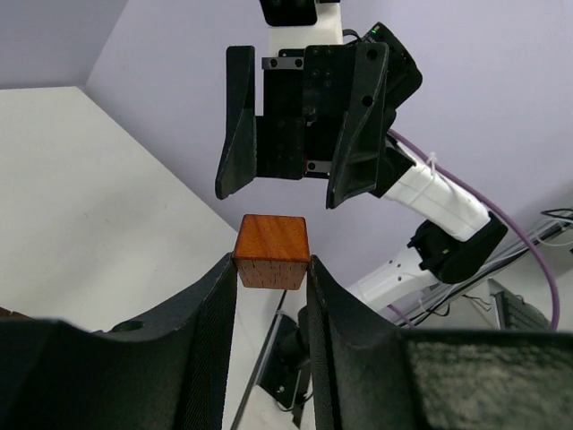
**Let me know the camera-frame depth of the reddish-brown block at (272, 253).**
Its depth is about 0.138 m.

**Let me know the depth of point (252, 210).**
Its depth is about 0.900 m.

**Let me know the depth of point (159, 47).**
Its depth is about 0.792 m.

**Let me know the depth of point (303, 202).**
Its depth is about 0.870 m.

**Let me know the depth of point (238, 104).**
Its depth is about 0.253 m.

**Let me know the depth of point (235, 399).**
Its depth is about 0.062 m.

